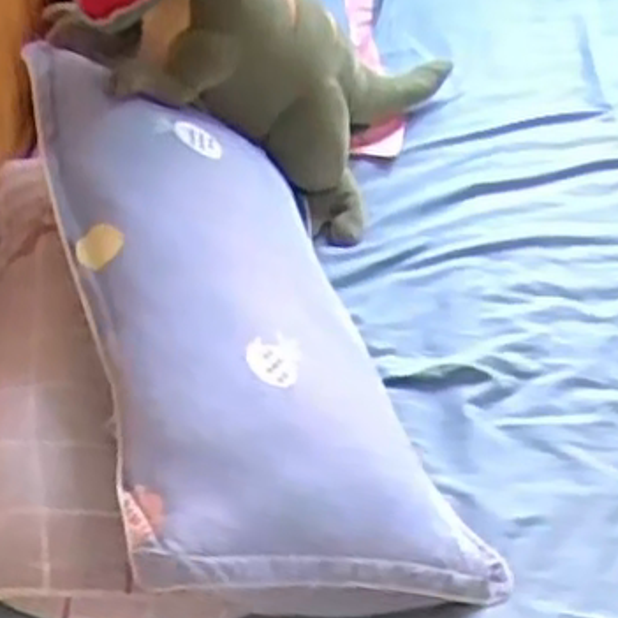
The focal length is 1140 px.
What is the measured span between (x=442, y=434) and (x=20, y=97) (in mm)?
720

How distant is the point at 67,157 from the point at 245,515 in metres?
0.470

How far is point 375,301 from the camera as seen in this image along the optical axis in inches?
57.04

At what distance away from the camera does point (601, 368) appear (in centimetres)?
139.6

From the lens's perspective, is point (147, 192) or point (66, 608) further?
point (147, 192)

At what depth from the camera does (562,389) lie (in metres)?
1.362

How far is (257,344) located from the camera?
1.059 meters

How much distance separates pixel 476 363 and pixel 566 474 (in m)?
0.195

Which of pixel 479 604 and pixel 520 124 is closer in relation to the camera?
pixel 479 604

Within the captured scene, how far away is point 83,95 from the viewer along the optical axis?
1254 millimetres

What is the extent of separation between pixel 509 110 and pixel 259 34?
0.573 meters

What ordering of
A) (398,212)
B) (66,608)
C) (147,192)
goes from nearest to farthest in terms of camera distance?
(66,608) → (147,192) → (398,212)

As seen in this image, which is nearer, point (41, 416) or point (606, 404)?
point (41, 416)

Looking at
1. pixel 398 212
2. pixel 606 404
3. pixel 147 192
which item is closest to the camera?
pixel 147 192

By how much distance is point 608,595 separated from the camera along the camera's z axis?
1132mm

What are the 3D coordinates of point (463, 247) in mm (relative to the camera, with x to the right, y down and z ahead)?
(208, -81, 1548)

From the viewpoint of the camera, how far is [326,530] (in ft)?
3.260

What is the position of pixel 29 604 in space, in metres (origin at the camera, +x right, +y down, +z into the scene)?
(-0.245, 0.259, 0.977)

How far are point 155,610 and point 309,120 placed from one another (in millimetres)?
784

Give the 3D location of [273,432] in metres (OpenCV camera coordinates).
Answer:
(-0.031, 0.109, 0.997)

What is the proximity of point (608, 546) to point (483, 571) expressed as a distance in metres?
0.158

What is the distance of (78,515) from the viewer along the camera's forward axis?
3.235ft

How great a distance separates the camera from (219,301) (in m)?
1.043
